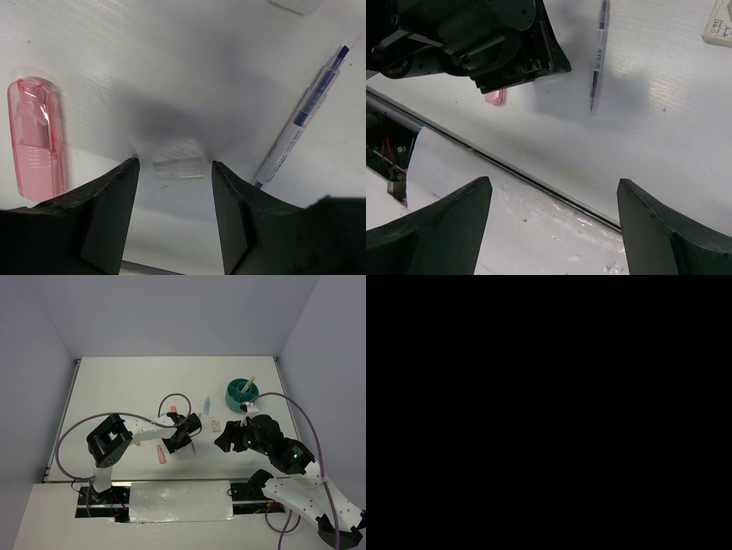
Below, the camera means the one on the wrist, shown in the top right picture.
1. Estimate the camera's range to the white eraser near (731, 13).
Options: 7 inches | 11 inches | 16 inches
11 inches
2. Estimate the camera's range to the surface at (464, 75).
Options: 19 inches | 11 inches | 6 inches | 34 inches
11 inches
3. Estimate the camera's range to the surface at (517, 20).
Options: 13 inches | 7 inches | 4 inches
7 inches
4. Estimate the camera's range to the surface at (528, 216).
Options: 16 inches | 10 inches | 26 inches
16 inches
